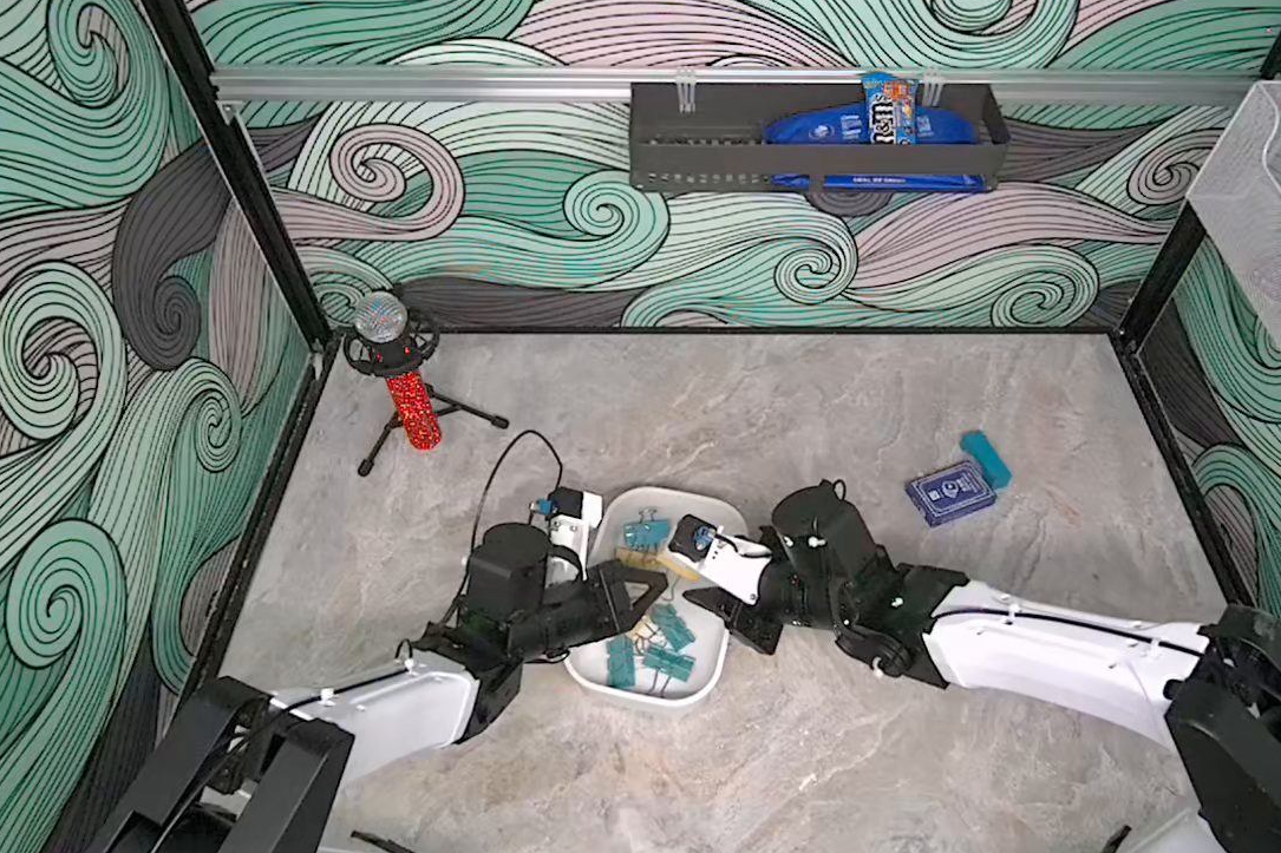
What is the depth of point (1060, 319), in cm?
127.1
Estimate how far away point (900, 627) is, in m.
0.626
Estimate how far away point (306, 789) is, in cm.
44.2
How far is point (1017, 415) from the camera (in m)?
1.140
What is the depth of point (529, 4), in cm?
92.2
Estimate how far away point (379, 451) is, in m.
1.074
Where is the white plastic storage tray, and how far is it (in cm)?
(678, 651), 92.0 cm
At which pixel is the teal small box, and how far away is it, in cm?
(994, 468), 106.8 cm
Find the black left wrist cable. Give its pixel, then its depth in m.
(478, 523), 0.693 m
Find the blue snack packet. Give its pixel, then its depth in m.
(890, 99), 0.921 m
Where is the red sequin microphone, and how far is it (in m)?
(389, 341), 0.877 m
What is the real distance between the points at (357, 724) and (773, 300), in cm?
86.7
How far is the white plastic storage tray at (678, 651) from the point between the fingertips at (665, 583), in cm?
10.0
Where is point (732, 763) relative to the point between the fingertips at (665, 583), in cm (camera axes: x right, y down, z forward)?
6.7, 17.6, -1.6
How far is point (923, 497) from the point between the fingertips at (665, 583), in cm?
36.0
